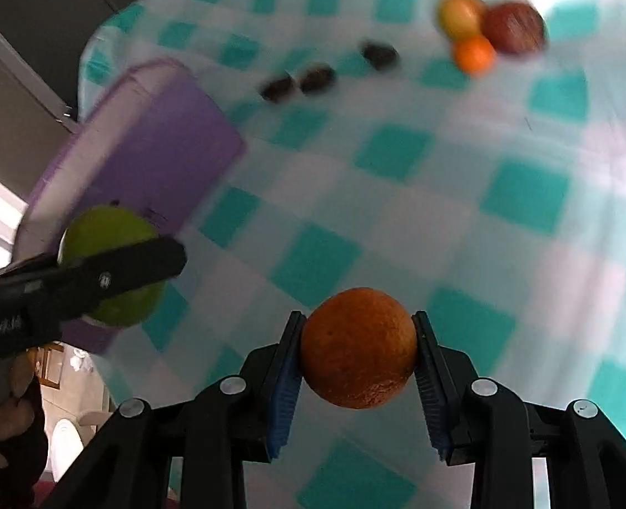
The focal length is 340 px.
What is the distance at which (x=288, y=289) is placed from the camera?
0.25 metres

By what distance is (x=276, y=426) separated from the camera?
0.242ft

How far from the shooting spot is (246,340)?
247 millimetres

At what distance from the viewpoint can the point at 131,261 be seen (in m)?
0.13

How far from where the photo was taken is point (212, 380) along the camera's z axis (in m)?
0.24

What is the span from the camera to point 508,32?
8.77 inches

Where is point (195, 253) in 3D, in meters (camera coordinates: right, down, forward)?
(-0.112, 0.000, 0.314)

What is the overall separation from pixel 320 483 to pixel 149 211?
0.28 metres

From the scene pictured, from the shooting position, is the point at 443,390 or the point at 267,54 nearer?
the point at 443,390

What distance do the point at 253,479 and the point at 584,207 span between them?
290mm

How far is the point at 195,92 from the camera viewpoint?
0.29 meters

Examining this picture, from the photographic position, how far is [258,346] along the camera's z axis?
9.47 inches

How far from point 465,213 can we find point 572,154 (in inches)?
3.98

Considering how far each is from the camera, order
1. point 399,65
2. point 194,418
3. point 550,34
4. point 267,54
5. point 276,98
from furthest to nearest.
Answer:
point 267,54, point 276,98, point 399,65, point 550,34, point 194,418

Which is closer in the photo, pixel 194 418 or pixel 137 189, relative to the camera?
pixel 194 418

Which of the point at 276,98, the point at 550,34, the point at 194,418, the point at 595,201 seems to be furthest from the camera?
the point at 276,98

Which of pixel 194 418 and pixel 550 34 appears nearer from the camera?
pixel 194 418

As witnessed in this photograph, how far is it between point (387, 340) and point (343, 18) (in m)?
0.44

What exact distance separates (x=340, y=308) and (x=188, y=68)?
0.51 m

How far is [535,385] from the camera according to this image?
15.0cm

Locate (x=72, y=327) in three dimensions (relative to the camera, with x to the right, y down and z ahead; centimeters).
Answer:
(-25.3, 7.7, 28.8)

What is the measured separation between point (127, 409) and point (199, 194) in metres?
0.30

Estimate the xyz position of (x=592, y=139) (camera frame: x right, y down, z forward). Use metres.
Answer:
(0.208, -0.086, 0.184)
